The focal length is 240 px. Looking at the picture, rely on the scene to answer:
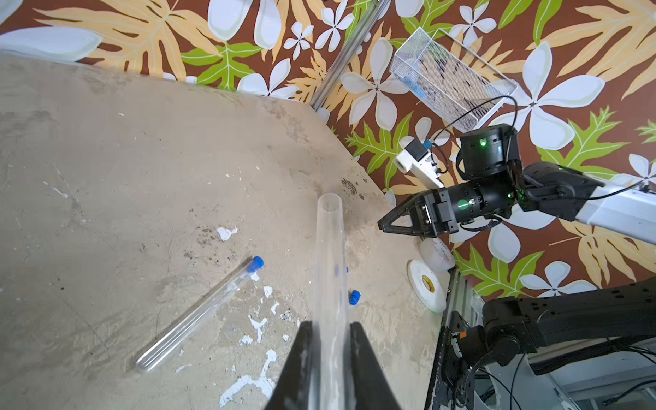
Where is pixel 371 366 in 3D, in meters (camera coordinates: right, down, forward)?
(0.012, 0.040, 0.063)

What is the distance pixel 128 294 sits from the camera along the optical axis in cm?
23.7

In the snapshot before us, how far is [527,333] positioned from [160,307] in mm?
546

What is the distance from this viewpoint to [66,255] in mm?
226

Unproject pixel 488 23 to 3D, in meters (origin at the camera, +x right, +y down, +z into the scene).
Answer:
(0.405, -0.429, 0.590)

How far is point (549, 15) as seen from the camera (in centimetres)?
52.8

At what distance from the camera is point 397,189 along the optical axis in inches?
32.09

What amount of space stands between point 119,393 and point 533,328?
0.56m

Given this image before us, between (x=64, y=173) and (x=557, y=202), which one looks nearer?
(x=64, y=173)

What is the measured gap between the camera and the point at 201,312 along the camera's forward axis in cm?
26.6

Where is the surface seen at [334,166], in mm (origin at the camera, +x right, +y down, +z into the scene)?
(17, -101, 666)

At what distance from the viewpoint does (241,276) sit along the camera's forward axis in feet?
1.04

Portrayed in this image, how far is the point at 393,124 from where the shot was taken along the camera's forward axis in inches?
30.57

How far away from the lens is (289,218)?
0.44 meters

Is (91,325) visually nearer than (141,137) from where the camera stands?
Yes

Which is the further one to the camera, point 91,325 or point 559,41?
point 559,41

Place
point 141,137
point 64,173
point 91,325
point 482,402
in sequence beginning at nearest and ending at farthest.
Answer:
point 91,325 → point 64,173 → point 141,137 → point 482,402

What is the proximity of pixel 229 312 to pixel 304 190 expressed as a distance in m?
0.29

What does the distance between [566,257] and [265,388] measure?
0.76 metres

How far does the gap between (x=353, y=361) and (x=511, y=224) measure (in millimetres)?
768

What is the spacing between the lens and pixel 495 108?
573 mm

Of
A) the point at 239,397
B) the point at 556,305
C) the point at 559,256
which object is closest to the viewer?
the point at 239,397

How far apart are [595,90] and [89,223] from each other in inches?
36.09
